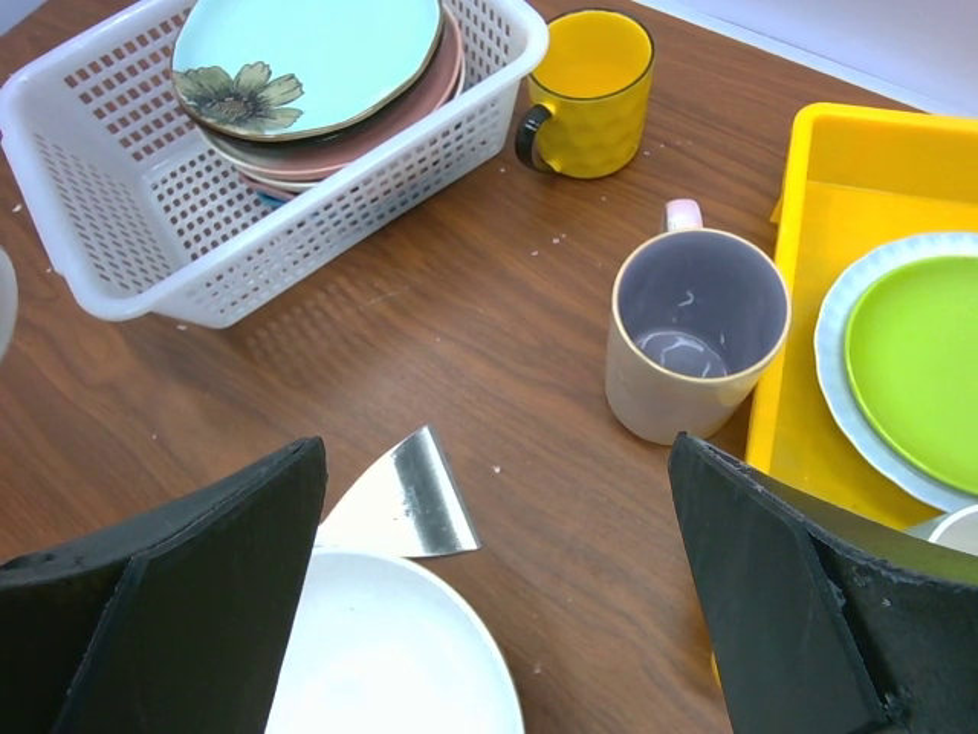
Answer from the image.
- So how long's the purple-lined cream mug near <700, 305>?
Options: 0.560 m | 0.270 m | 0.130 m
- 0.130 m
- Give your best guess for how wide the purple-lined cream mug near <700, 305> is.
Options: 0.261 m | 0.084 m | 0.459 m | 0.148 m
- 0.084 m
- Estimate the distance between the camera and the white plastic bin near <150, 225>.
Options: 0.492 m | 1.066 m
- 0.492 m
- How far does the camera sit from the purple-lined cream mug near <700, 305>?
Options: 0.350 m | 0.546 m | 0.225 m
- 0.350 m
